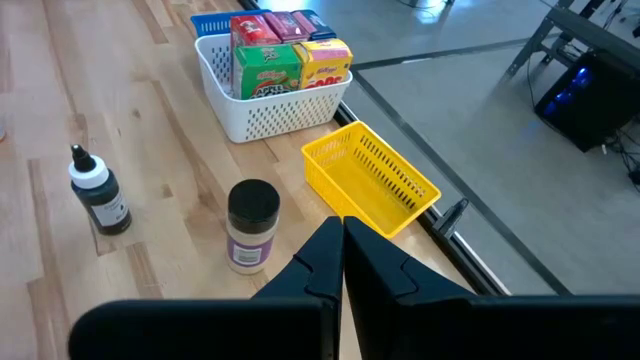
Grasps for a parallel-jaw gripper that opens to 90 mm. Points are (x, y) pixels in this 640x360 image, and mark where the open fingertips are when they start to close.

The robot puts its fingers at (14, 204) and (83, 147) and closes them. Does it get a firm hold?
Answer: No

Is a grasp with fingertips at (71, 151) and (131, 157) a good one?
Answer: No

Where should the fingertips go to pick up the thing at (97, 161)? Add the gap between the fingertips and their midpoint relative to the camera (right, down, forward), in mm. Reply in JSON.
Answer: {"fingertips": [[57, 176], [123, 180]], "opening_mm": 53, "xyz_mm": [-201, -1, 288]}

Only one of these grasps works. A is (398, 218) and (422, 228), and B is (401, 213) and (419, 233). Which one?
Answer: B

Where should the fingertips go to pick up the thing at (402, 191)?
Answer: [[329, 226], [357, 200]]

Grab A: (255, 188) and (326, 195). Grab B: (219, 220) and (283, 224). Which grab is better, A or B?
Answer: B

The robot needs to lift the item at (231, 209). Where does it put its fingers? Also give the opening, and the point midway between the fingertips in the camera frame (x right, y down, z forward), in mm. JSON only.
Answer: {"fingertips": [[215, 215], [287, 221]], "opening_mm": 65, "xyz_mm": [-60, 36, 302]}

